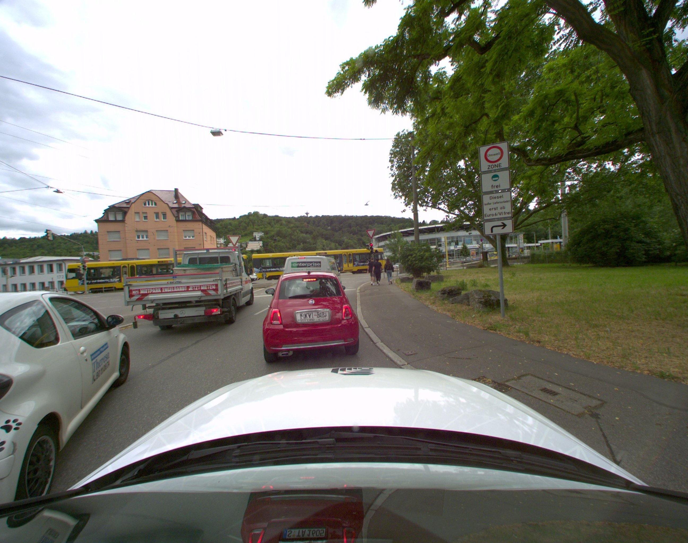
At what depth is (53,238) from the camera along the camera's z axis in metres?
23.4

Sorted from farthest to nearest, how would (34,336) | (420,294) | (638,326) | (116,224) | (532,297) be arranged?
(116,224)
(420,294)
(532,297)
(638,326)
(34,336)

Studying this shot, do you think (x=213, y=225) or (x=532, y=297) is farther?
(x=213, y=225)

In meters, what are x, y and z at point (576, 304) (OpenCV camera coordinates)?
(5.56, 0.83, 6.30)

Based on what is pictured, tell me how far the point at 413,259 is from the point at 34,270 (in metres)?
72.0

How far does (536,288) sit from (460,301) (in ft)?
11.7

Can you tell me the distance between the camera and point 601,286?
8.47 metres

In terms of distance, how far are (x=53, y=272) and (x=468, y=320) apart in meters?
72.9

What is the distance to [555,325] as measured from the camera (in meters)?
4.82

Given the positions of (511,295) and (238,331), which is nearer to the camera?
(238,331)

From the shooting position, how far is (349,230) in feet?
121

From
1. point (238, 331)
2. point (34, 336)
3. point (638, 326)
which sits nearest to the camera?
point (34, 336)

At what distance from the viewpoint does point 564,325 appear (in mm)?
4920

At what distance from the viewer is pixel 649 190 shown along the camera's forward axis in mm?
16159

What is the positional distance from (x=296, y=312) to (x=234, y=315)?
463cm

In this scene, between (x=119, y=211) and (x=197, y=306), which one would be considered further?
(x=119, y=211)

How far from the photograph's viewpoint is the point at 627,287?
27.0ft

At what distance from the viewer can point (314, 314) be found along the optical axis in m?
4.18

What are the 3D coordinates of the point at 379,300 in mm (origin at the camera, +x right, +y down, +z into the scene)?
(1220, 1179, 10061)

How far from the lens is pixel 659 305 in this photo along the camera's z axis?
5683 mm

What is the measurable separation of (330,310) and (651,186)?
82.3 feet

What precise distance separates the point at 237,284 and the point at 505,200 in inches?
303

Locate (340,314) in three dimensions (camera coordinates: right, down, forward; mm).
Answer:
(-140, 729, 4238)
